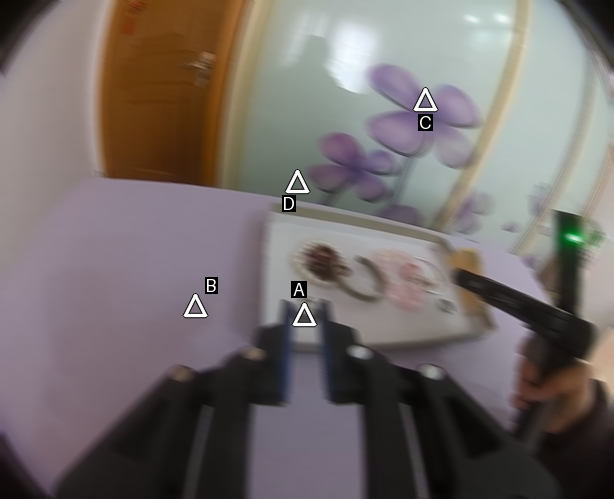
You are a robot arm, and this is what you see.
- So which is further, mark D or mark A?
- My answer is mark D.
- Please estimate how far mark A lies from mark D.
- Close to 63.6 centimeters.
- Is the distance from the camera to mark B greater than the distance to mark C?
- no
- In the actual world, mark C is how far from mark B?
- roughly 74.5 centimeters
